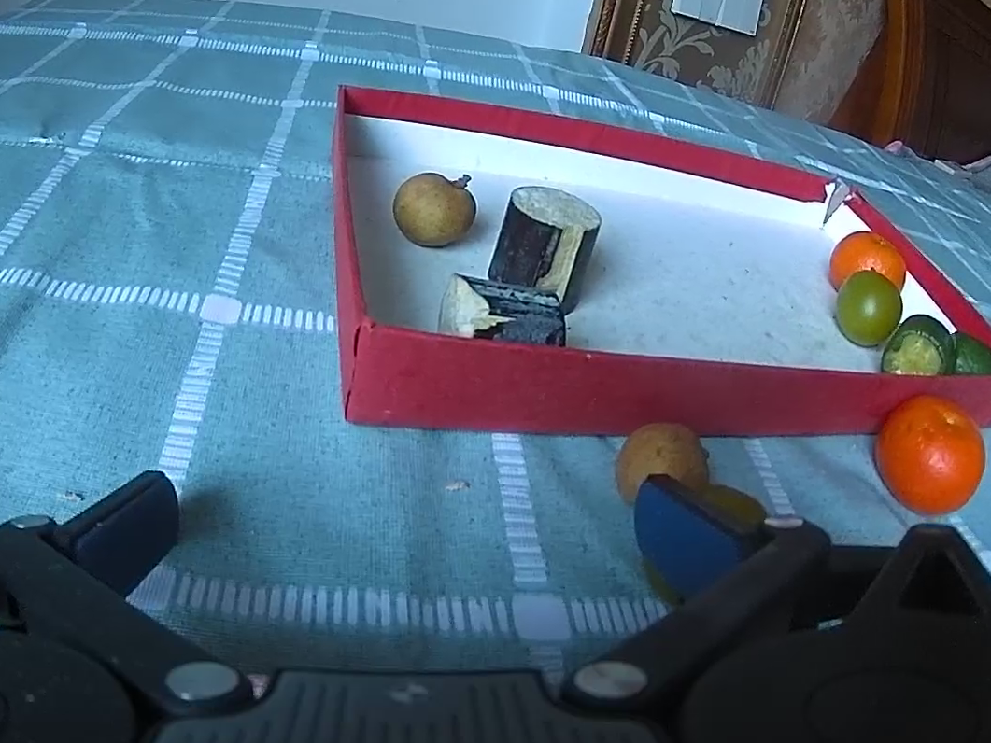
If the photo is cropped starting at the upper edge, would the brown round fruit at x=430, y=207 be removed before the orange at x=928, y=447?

yes

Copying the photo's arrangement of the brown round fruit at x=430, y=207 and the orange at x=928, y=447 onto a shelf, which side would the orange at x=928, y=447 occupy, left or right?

right

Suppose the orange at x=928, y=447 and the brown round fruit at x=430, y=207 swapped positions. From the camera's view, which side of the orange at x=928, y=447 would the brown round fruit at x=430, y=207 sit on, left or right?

right

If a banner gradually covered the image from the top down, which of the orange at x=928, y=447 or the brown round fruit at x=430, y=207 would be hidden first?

the brown round fruit

